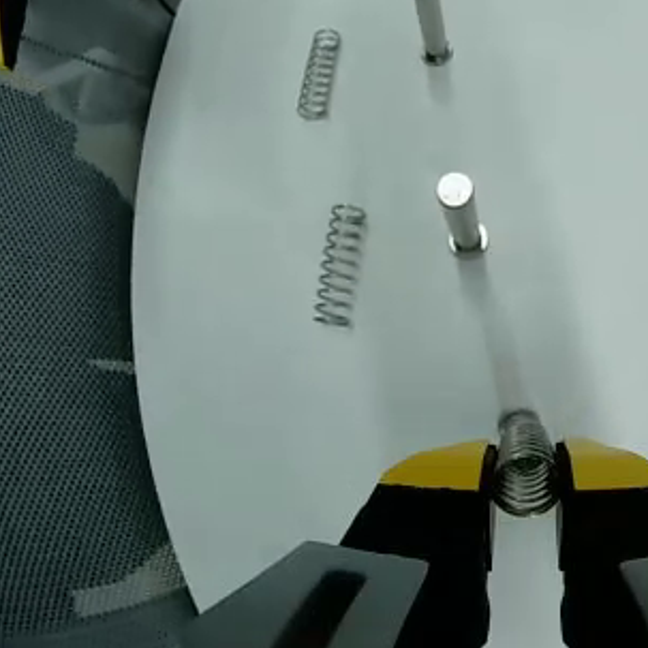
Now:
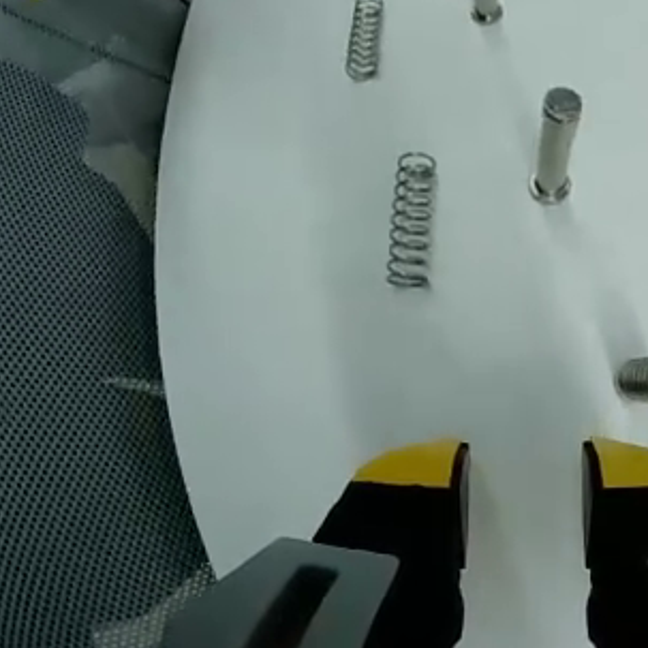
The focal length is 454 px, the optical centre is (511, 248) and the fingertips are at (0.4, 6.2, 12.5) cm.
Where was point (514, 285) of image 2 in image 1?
[426, 332]
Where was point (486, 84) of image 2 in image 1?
[427, 128]
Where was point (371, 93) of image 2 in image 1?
[318, 133]
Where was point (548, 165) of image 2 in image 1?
[459, 231]
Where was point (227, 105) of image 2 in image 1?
[195, 136]
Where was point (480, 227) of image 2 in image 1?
[400, 276]
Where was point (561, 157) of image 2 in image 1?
[469, 226]
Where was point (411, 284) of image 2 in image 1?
[336, 324]
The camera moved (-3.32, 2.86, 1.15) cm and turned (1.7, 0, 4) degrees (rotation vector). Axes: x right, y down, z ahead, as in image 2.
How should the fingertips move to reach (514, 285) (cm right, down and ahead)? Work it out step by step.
Same point in image 1: (426, 332)
Lens distortion: small
With the camera's turn undone = (426, 332) rotated by (-1.7, 0, -4) degrees = (432, 352)
Parallax in x = 432 − 514 = -82 px
Pixels from centre = 432 − 511 = -79 px
Depth = (focal length × move right − pixels from centre × move ahead) / parallax = (454 × (-3.32) − (-79) × 1.15) / (-82) = (-1507.28 − (-90.85)) / (-82) = -1416.43 / (-82) = 17.3 cm
Right of the camera = (x − centre x) × depth / focal length = (514 − 511) × 17.3 / 454 = 0.1 cm
Down from the camera = (y − centre y) × depth / focal length = (285 − 248) × 17.3 / 454 = 1.4 cm
From the fingertips = (right, down, depth) − fingertips = (0.1, 1.4, 17.3) − (0.4, 6.2, 12.5) = (-0.3, -4.8, 4.8) cm
Between the fingers? no
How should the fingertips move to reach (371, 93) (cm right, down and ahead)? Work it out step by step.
Same point in image 1: (318, 133)
Lens distortion: large, but it mostly cancels out here
With the camera's turn undone = (318, 133) rotated by (-1.7, 0, -4) degrees = (312, 161)
Parallax in y = 161 − 93 = 68 px
Pixels from centre = 161 − 248 = -87 px
Depth = (focal length × move down − pixels from centre × move ahead) / parallax = (454 × 2.86 − (-87) × 1.15) / 68 = (1298.44 − (-100.05)) / 68 = 1398.49 / 68 = 20.6 cm
Right of the camera ≈ -6.9 cm
Down from the camera ≈ -7.6 cm
From the fingertips = (right, down, depth) − fingertips = (-6.9, -7.6, 20.6) − (0.4, 6.2, 12.5) = (-7.3, -13.8, 8.1) cm
Between the fingers? no
